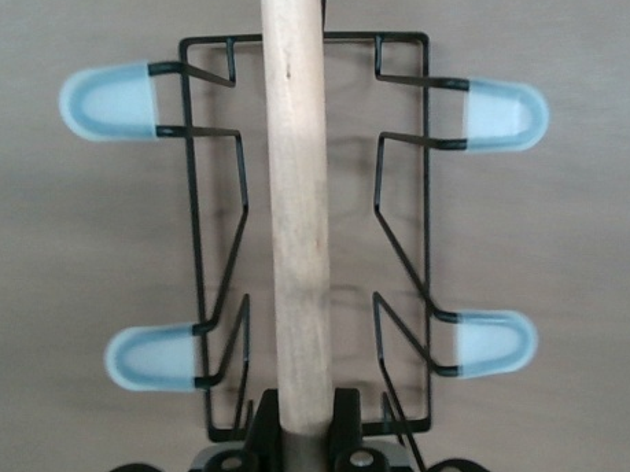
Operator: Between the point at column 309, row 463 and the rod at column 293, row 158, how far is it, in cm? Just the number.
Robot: 7.8
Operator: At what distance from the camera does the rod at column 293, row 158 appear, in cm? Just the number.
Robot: 12.9
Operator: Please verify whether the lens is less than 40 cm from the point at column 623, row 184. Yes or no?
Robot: yes
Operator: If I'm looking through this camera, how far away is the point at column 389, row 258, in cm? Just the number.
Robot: 30.6
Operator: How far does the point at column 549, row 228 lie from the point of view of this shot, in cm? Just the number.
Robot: 29.9
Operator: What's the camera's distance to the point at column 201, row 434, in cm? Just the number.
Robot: 33.2
